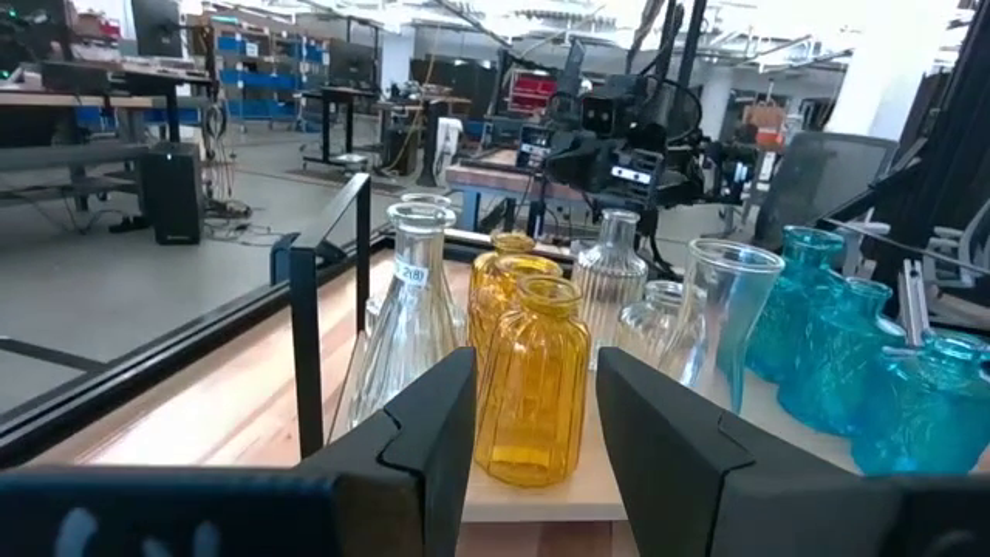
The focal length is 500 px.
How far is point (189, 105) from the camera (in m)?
3.703
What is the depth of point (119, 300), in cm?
235.3
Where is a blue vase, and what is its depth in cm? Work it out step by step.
Location: (812, 245)
Opposite edges: (769, 379), (816, 228)
Span in pixels = √((816 - 769)² + (379 - 228)²) = 158 px
True span ≈ 13.5 cm
Distance = focal length × true span / span in pixels = 500 × 13.5 / 158 = 42.7 cm
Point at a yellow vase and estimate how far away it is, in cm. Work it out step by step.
Location: (534, 379)
Opposite edges: (524, 486), (543, 277)
Span in pixels = √((543 - 524)² + (486 - 277)²) = 210 px
True span ≈ 11.9 cm
Distance = focal length × true span / span in pixels = 500 × 11.9 / 210 = 28.3 cm
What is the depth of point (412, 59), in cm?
487.5
